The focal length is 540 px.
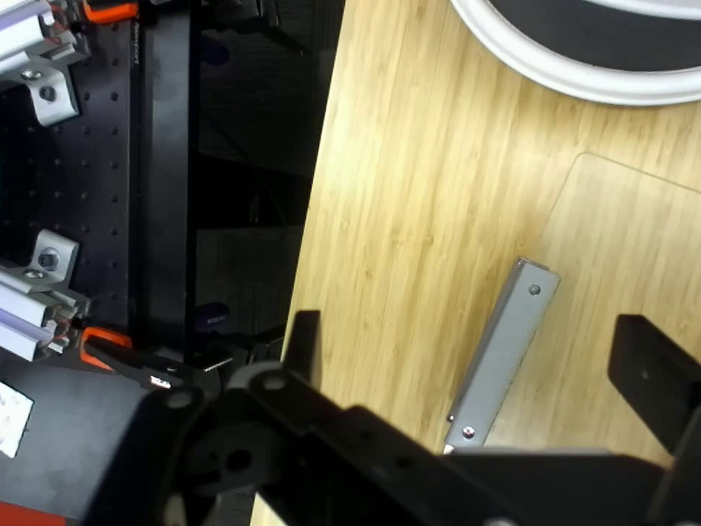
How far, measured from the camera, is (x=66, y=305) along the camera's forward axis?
16.70 inches

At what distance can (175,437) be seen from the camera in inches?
3.82

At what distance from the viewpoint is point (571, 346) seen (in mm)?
375

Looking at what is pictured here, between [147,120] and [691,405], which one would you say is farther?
[147,120]

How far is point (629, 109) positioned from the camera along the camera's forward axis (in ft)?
1.16

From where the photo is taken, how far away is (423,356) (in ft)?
1.34

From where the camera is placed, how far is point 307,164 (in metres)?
1.14

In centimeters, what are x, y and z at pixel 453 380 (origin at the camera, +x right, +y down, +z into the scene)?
(7.8, 8.9, 40.3)

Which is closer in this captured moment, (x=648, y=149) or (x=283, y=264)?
(x=648, y=149)

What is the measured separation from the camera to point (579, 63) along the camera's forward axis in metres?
0.34

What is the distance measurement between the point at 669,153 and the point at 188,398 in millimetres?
356

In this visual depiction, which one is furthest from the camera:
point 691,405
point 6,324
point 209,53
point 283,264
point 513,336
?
point 283,264

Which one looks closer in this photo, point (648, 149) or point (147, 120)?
point (648, 149)

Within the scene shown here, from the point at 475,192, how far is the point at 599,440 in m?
0.20

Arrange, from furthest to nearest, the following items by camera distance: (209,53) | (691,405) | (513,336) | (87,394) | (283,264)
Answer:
(283,264) → (209,53) → (87,394) → (513,336) → (691,405)

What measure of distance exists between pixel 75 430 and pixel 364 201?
12.25 inches

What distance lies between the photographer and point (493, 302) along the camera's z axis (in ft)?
1.28

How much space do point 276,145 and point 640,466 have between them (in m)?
1.14

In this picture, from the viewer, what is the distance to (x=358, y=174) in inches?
16.28

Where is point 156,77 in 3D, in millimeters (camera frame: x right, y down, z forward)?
(-147, -141, 415)

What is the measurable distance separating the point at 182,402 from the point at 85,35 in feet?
1.35

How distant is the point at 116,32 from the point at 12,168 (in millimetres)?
145

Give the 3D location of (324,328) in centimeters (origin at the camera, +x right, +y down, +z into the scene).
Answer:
(-2.1, 5.3, 43.3)
